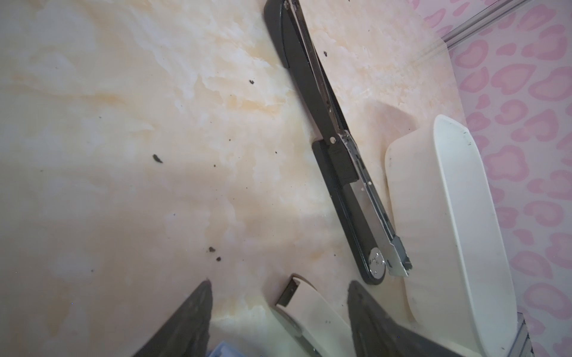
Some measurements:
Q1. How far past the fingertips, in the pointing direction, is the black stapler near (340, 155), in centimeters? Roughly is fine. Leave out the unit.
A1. 11

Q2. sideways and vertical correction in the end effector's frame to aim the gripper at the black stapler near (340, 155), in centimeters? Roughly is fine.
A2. right 6 / up 2

